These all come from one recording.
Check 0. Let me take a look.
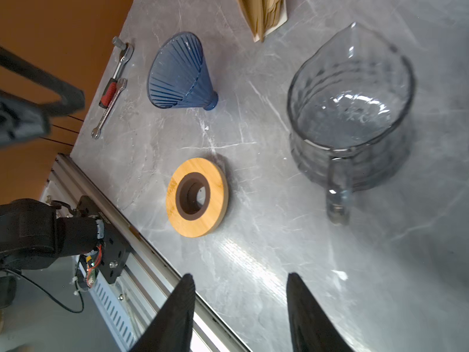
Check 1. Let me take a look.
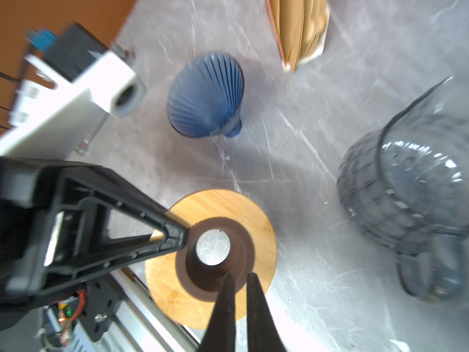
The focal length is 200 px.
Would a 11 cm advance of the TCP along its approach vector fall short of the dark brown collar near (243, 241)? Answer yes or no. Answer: no
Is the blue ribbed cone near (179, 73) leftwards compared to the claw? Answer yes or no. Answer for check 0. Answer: yes
